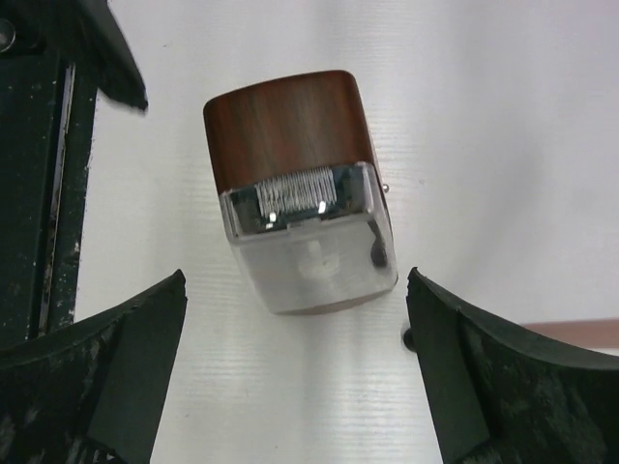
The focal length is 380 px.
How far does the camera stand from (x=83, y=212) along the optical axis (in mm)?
306

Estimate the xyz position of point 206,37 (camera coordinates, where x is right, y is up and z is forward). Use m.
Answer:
(-0.086, 0.161, 0.307)

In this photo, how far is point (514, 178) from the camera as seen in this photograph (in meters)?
0.282

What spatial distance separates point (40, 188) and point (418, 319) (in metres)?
0.313

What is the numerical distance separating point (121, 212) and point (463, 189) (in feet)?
0.861

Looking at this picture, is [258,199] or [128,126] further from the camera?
[128,126]

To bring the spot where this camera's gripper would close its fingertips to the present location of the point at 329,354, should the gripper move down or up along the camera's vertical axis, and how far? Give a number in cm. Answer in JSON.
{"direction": "down", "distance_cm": 6.7}

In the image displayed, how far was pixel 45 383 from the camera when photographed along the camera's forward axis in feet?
0.228

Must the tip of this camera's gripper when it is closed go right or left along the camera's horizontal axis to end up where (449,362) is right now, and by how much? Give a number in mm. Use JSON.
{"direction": "right", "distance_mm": 44}

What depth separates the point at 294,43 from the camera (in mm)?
302

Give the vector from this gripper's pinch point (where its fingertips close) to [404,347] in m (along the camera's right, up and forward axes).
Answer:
(0.073, -0.062, 0.123)

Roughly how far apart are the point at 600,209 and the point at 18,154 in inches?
17.86

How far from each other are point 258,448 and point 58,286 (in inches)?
7.88

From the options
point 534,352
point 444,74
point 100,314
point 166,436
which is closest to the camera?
point 534,352

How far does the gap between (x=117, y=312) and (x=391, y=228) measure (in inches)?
8.33

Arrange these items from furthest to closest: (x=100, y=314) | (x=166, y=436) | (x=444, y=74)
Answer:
(x=444, y=74) → (x=166, y=436) → (x=100, y=314)

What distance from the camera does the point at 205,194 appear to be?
292 mm

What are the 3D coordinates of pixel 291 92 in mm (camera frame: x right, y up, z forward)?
(-5, 34, 90)

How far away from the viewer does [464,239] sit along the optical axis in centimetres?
27.8

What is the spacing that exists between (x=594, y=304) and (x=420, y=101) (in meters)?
0.195

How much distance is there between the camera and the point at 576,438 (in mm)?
58

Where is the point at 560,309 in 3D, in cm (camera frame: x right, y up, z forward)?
(17.8, -5.4, 26.9)

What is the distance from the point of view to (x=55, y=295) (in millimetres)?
298

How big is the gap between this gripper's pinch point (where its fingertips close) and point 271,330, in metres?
0.141

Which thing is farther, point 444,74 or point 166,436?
point 444,74

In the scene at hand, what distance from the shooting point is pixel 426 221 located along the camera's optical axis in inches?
11.07
